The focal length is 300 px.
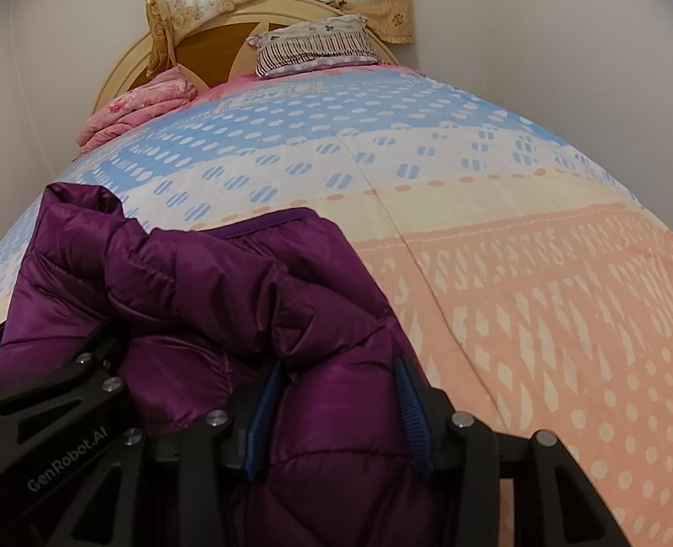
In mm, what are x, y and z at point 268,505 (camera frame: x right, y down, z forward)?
(-19, 65, 63)

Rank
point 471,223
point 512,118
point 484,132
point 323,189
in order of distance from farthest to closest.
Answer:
point 512,118 > point 484,132 > point 323,189 > point 471,223

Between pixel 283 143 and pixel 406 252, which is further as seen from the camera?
pixel 283 143

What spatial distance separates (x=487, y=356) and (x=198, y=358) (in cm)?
13.2

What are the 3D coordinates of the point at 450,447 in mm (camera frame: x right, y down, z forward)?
(29, 44, 62)

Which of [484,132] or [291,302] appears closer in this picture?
[291,302]

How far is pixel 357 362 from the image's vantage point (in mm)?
102

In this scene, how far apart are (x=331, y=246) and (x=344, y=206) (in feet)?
0.407

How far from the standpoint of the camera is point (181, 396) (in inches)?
3.74

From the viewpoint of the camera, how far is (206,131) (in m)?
0.505

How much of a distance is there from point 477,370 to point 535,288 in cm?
7.3

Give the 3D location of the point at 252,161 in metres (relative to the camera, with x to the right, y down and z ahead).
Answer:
(-0.103, -0.139, 0.340)

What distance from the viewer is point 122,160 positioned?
51.9cm

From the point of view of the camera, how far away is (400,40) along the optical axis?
1225mm

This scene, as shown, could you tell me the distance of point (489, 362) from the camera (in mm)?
126

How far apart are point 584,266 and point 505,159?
6.90 inches

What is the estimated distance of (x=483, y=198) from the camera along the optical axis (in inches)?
9.03

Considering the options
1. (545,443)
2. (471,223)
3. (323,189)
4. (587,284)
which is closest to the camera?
(545,443)

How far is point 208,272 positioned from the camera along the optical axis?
0.095 meters

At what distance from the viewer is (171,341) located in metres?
0.107

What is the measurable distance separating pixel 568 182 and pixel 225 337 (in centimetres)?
34.7

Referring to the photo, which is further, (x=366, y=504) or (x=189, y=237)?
(x=189, y=237)

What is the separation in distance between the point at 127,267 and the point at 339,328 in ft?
0.283
